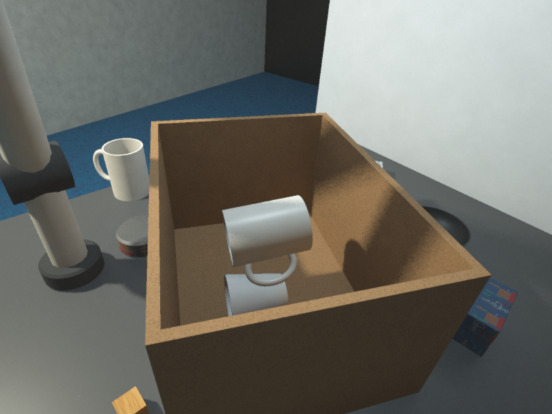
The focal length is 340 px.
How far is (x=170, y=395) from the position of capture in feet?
0.944

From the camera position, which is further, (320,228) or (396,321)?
(320,228)

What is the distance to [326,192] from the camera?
634 mm

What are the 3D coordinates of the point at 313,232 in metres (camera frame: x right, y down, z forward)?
(0.075, 0.051, 0.686)

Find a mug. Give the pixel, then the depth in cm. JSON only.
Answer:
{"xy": [125, 168], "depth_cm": 69.6}

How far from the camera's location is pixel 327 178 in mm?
624

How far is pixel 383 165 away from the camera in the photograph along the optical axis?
36.88 inches

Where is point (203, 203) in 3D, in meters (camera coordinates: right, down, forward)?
(-0.138, -0.006, 0.654)

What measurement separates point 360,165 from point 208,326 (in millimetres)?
337

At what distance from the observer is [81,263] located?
545 millimetres

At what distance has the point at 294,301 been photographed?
1.794ft

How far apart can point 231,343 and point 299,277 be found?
331mm

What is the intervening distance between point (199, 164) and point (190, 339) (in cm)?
39.9

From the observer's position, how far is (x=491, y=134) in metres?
0.764

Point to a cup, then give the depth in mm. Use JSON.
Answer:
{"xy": [252, 294], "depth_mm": 469}

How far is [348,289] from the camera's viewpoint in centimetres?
57.3

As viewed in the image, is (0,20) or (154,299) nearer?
(154,299)

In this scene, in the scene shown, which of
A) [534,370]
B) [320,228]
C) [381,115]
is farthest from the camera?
[381,115]

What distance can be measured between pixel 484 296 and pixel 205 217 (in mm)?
486
